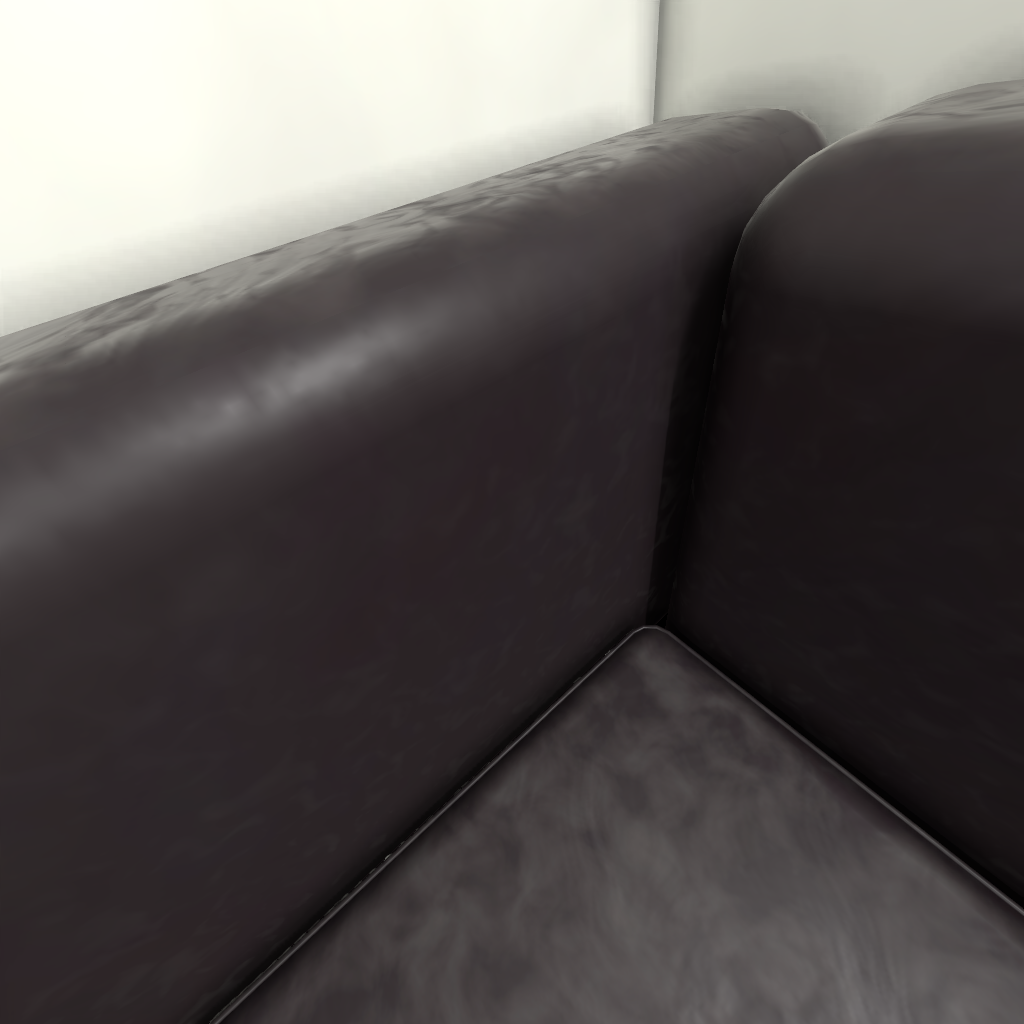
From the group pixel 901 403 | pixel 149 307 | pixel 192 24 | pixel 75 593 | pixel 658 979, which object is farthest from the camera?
pixel 658 979

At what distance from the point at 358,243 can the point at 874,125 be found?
10.68 inches

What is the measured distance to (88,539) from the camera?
0.14 meters

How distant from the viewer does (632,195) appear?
9.41 inches

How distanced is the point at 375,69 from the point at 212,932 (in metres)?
0.61

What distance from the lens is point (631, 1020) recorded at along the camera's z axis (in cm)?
29.0

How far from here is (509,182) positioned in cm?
26.7

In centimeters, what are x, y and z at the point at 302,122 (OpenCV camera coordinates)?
(-13.9, -25.8, 28.0)

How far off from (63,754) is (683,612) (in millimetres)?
483

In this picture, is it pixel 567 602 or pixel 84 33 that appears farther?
pixel 567 602

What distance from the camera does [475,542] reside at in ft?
0.87

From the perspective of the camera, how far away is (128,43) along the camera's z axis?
22.4 centimetres

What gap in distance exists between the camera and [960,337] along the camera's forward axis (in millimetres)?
181

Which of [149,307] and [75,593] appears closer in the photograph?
[75,593]

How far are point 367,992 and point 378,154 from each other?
62.8 cm

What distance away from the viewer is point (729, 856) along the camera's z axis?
0.34m

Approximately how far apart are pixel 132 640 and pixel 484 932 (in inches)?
13.76

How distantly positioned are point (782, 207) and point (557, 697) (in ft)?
1.49

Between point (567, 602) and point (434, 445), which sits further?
point (567, 602)

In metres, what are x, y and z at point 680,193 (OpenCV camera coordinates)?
(0.100, -0.189, 0.251)

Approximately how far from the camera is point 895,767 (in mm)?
346

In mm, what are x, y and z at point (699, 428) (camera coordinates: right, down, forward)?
(168, -75, 380)

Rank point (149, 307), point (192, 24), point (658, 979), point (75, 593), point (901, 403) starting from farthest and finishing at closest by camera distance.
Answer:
point (658, 979), point (192, 24), point (901, 403), point (149, 307), point (75, 593)
